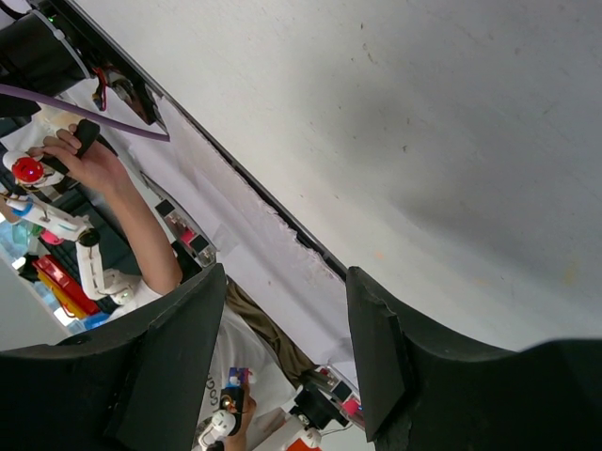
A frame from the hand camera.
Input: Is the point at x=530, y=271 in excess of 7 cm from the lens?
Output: yes
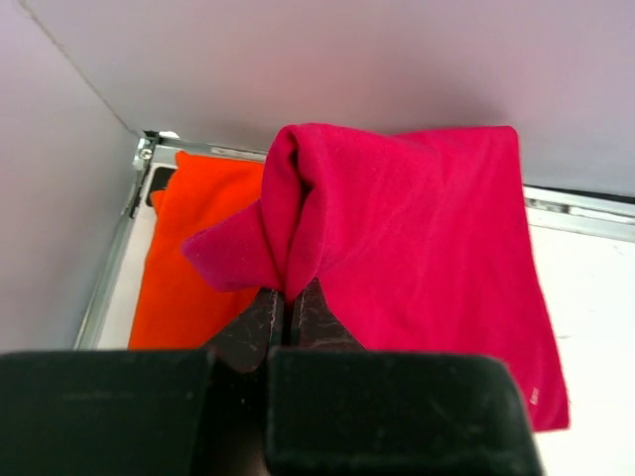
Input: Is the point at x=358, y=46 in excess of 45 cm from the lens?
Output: no
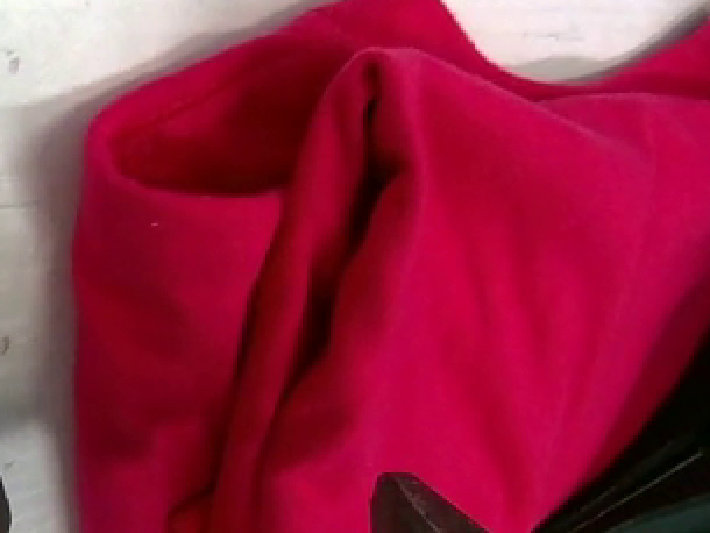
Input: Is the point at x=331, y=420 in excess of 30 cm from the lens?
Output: no
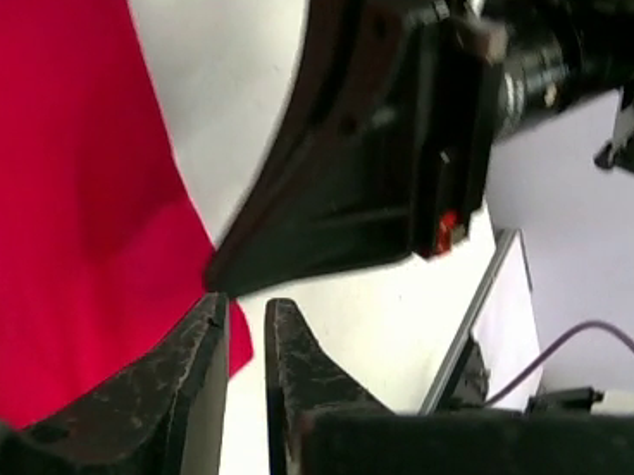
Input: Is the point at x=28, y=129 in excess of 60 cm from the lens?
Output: no
